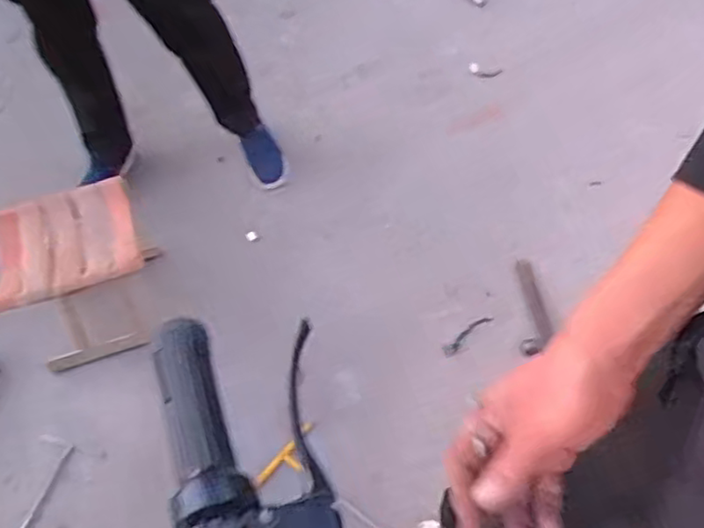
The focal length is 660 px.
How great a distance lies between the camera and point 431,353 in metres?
1.397

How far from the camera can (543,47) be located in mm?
1877

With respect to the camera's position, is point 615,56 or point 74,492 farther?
point 615,56

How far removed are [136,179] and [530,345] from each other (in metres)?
0.939

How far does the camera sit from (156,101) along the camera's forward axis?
1602mm

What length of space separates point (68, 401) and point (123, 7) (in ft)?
2.633

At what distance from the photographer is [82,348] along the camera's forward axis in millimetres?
1380

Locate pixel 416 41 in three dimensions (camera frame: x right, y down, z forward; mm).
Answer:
(178, -617, 1833)

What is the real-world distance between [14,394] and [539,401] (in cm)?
123.7

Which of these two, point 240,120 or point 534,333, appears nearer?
point 534,333

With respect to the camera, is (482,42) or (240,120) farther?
(482,42)

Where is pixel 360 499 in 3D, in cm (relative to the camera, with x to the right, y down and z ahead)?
(1.7, 46.3, 127.7)

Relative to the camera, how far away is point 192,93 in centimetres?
164.3

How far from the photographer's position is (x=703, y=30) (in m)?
1.961

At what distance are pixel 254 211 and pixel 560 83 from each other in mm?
940

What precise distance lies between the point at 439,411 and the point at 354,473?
0.220 metres

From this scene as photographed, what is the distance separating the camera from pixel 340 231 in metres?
1.651

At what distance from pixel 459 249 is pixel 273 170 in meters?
0.501

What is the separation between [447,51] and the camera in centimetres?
182.2

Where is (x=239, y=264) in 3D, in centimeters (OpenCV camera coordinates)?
(-27.2, 0.0, 158.9)

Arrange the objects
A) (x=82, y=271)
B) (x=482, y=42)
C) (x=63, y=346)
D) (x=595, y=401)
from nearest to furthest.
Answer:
(x=595, y=401) < (x=82, y=271) < (x=63, y=346) < (x=482, y=42)

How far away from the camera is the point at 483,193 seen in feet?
5.573

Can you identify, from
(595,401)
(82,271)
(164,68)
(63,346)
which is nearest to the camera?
(595,401)
